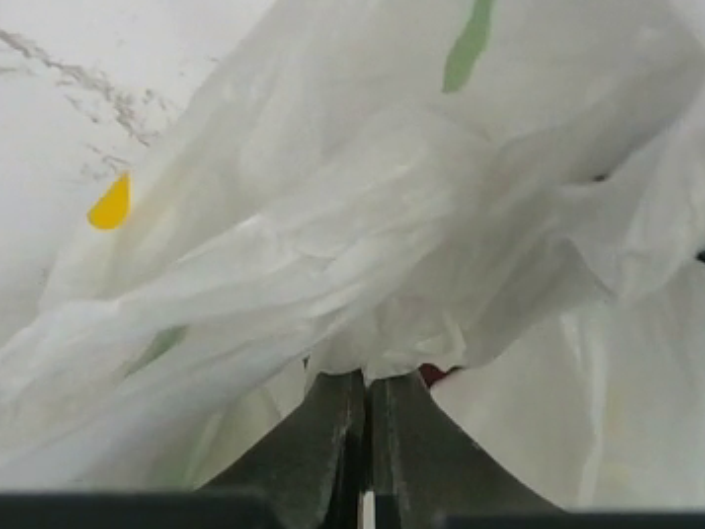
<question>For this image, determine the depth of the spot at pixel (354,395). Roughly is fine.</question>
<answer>118 mm</answer>
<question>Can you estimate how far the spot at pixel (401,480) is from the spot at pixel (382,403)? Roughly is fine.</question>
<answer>29 mm</answer>
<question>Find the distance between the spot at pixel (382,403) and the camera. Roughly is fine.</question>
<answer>114 mm</answer>
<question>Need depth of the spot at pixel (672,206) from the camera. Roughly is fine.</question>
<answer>97 mm</answer>
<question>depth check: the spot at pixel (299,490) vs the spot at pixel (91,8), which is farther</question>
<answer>the spot at pixel (91,8)</answer>
